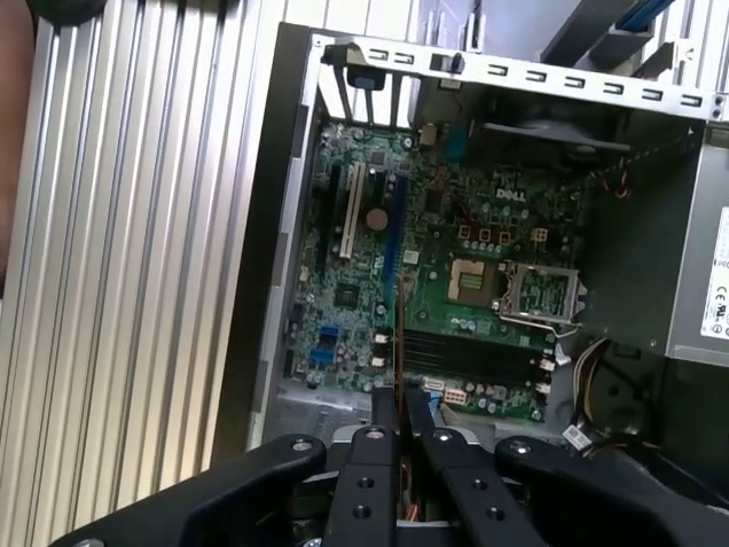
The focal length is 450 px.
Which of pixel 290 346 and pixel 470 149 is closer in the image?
pixel 470 149

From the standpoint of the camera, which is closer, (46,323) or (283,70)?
(283,70)

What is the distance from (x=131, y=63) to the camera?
44.5 cm

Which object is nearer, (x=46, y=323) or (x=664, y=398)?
(x=664, y=398)

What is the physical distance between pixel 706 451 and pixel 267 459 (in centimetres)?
38.2

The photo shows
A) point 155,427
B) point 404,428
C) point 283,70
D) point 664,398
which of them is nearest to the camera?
point 404,428

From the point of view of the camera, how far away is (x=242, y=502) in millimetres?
92

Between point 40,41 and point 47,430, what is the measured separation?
1.274ft

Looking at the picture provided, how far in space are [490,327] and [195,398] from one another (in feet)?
0.957

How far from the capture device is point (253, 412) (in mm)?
270

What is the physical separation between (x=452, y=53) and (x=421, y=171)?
16.0 centimetres

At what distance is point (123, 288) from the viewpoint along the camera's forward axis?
0.450 metres

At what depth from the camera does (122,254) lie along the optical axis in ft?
1.463

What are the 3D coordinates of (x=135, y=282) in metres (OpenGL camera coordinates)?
(-0.225, -0.009, -0.445)

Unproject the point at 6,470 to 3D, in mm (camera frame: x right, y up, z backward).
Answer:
(-366, -201, -457)

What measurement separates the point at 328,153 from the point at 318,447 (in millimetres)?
344

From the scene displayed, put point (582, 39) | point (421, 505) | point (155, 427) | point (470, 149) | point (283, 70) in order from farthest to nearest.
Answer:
point (155, 427) → point (582, 39) → point (470, 149) → point (283, 70) → point (421, 505)

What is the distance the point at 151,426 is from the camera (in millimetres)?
444

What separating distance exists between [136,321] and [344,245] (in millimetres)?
227

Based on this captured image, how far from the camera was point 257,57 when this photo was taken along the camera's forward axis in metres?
0.434

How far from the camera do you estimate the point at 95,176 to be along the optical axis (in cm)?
44.9

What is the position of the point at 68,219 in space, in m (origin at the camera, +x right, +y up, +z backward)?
(-0.297, 0.054, -0.452)

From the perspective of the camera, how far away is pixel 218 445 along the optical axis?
266 mm
